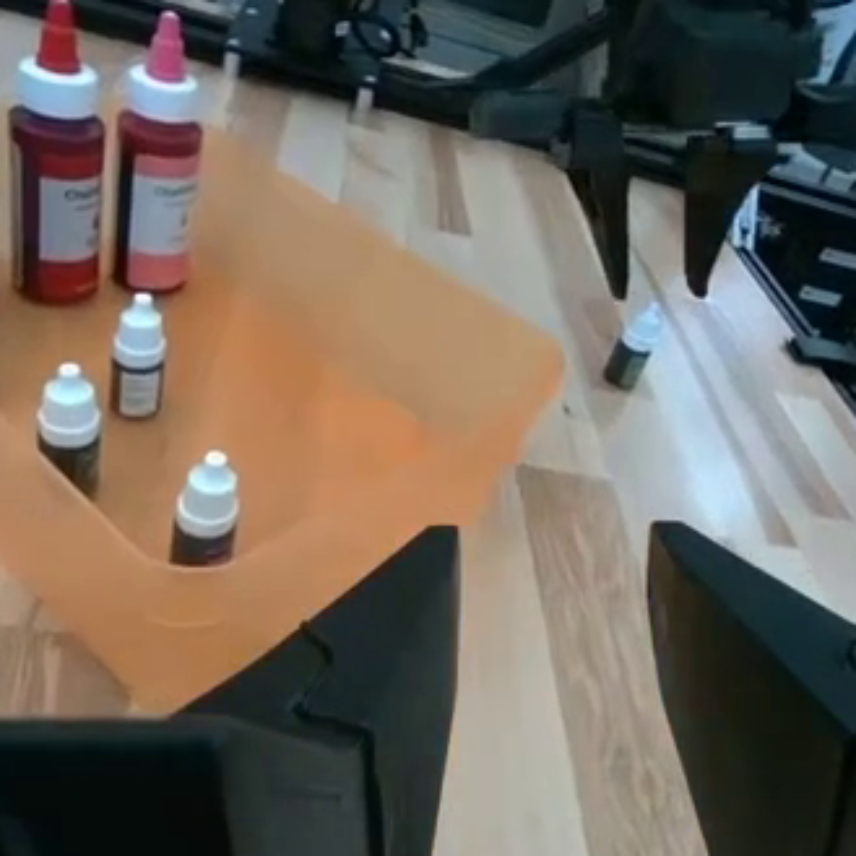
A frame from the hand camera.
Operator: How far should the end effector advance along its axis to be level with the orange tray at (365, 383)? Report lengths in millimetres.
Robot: ~279 millimetres.
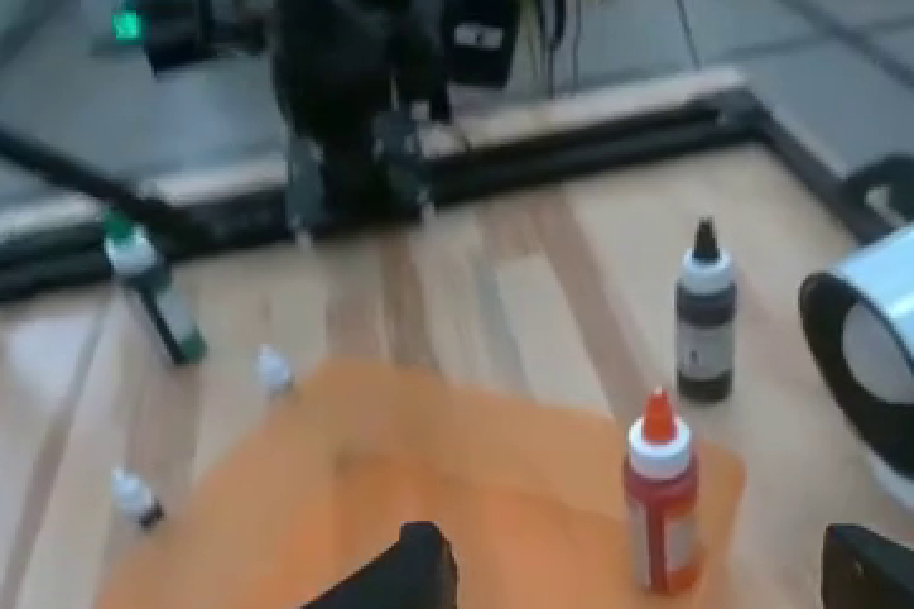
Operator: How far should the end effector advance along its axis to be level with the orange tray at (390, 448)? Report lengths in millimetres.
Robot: ~365 millimetres.
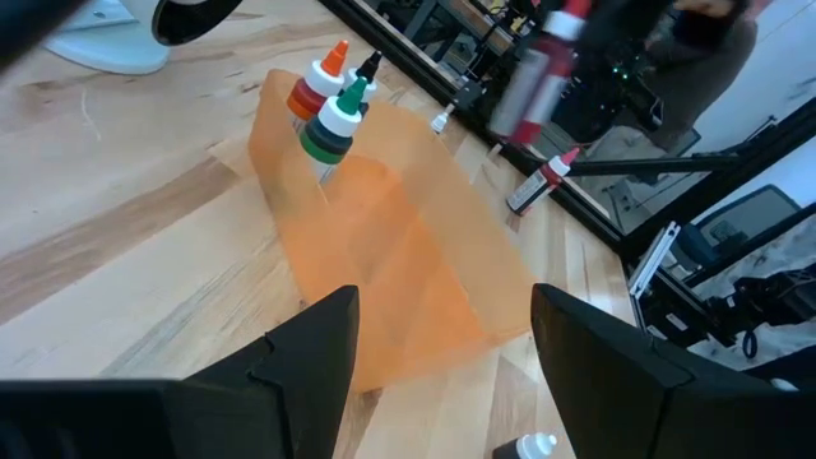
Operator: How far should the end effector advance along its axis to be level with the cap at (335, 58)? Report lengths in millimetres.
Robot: ~234 millimetres.
